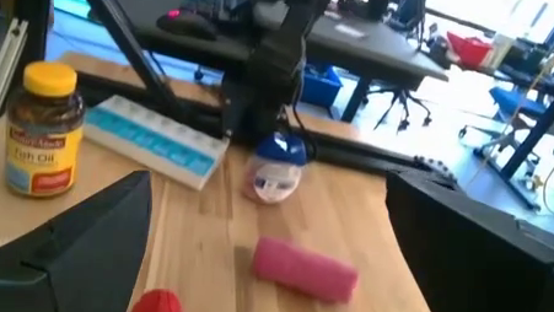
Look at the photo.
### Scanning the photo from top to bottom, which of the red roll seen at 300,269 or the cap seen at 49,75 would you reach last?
the red roll

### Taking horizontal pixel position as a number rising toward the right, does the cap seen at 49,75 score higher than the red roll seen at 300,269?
no

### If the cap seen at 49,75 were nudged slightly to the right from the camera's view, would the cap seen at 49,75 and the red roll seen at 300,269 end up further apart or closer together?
closer together

